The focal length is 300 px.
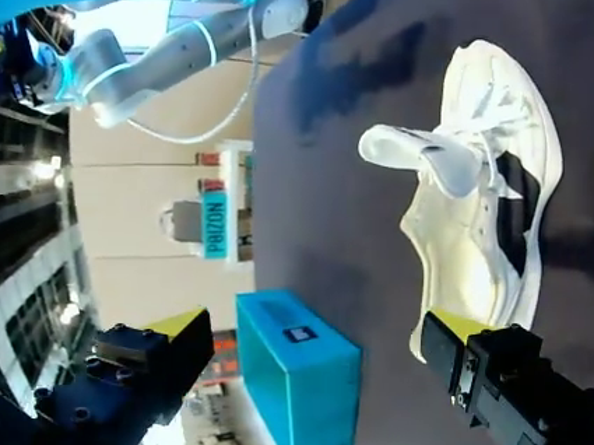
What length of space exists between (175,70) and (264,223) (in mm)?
572

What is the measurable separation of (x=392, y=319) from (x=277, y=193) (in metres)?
0.51

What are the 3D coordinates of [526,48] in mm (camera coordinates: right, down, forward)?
(220, -166, 183)

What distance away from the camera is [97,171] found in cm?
183.5

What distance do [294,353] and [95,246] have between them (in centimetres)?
226.6

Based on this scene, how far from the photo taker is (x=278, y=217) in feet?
2.67

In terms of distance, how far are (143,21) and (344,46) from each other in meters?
1.68

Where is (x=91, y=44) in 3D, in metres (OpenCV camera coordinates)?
(-0.354, -0.286, 0.338)

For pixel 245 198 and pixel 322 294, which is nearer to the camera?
pixel 322 294

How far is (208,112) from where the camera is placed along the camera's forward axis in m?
2.00

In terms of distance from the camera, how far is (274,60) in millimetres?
2082

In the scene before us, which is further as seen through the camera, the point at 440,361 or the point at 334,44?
the point at 334,44

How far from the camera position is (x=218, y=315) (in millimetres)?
2691

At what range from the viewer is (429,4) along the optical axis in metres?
0.28

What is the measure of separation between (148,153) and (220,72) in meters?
0.80

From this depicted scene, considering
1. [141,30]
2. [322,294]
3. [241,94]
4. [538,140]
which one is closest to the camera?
[538,140]

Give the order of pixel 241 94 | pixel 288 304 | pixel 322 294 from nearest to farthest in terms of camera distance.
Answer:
pixel 322 294 < pixel 288 304 < pixel 241 94

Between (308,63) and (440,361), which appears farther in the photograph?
(308,63)

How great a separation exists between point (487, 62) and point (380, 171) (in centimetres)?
24.1

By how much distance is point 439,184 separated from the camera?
0.14 meters

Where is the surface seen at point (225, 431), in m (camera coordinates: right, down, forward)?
(-1.700, 4.762, 5.364)

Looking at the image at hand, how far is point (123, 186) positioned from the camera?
6.464 ft

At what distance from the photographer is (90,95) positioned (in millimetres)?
375
